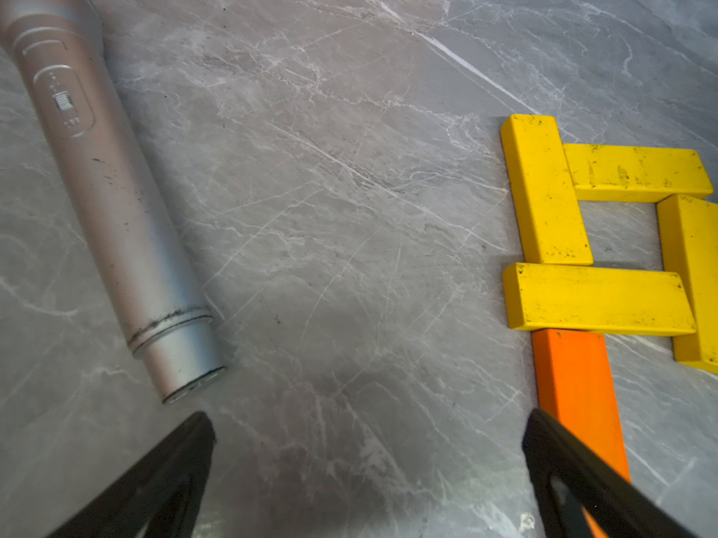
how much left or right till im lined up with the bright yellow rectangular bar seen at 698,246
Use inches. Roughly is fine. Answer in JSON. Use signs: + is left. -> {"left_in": -7}
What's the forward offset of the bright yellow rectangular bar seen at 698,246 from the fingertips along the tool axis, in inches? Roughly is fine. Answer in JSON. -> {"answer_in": 4}
